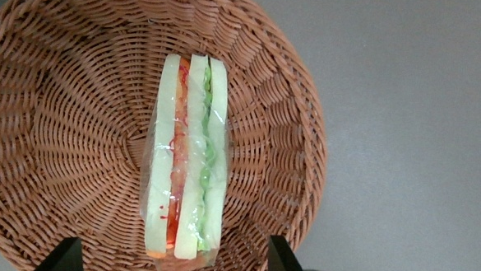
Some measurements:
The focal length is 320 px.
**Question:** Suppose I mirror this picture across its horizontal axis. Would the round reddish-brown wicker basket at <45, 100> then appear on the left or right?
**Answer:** left

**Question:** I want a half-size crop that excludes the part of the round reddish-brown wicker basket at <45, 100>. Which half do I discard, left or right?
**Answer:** left

